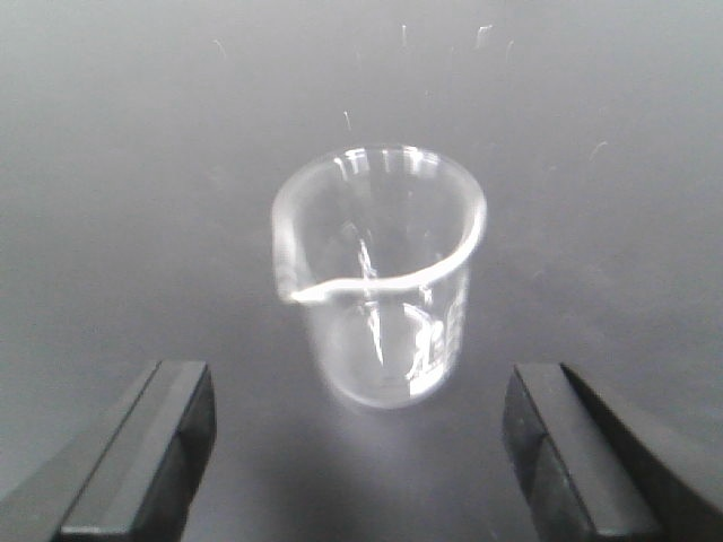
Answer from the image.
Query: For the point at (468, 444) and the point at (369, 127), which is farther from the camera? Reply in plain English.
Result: The point at (369, 127) is the more distant one.
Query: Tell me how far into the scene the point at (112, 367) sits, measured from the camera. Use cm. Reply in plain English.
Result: About 20.4 centimeters from the camera.
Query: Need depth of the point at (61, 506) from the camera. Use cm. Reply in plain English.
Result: The camera is 7.1 centimeters from the point at (61, 506).
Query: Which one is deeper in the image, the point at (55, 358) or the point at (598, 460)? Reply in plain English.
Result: That would be the point at (55, 358).
